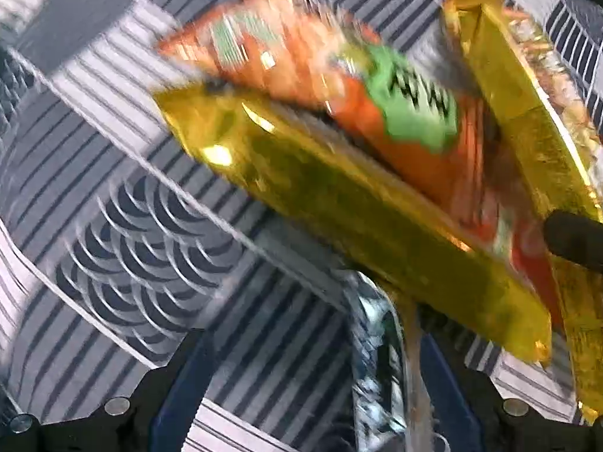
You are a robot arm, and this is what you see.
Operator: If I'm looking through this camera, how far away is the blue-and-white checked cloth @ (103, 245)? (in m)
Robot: Approximately 0.143 m.
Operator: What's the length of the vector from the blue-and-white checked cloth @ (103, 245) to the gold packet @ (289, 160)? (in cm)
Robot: Close to 9.2 cm.
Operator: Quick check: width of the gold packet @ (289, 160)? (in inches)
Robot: About 1.5 in.
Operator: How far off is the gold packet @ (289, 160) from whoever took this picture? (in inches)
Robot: Approximately 5.4 in.
